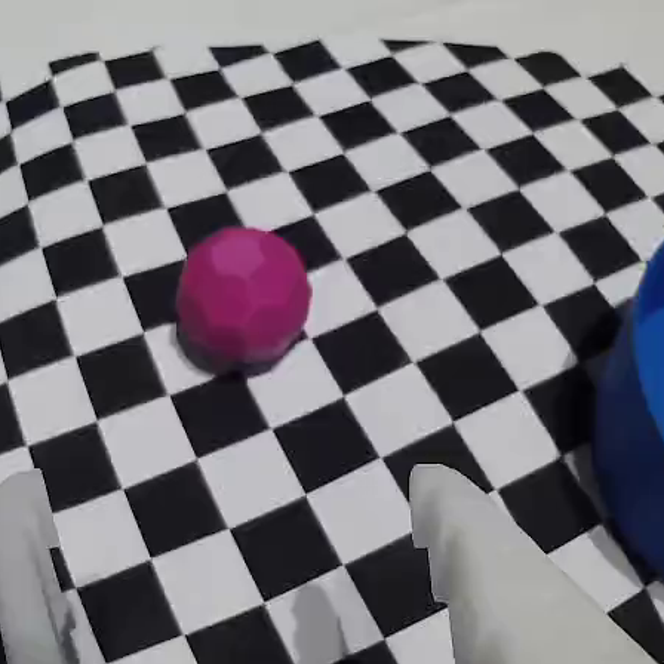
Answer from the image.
Test: the pink ball width greater than 20 mm? Answer in JSON. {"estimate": true}
